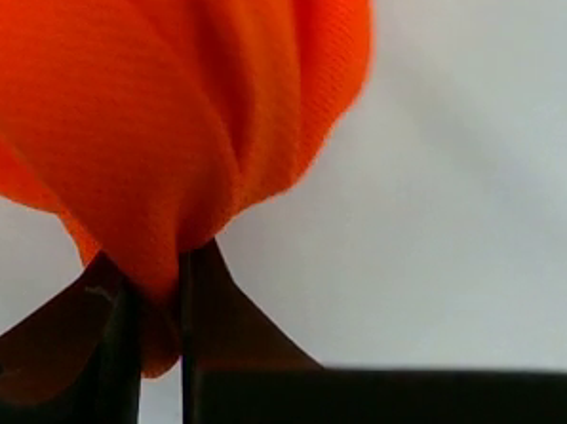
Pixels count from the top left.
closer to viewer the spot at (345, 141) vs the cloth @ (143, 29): The cloth @ (143, 29)
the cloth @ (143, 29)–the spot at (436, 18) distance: 108mm
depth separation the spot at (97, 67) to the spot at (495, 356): 124mm
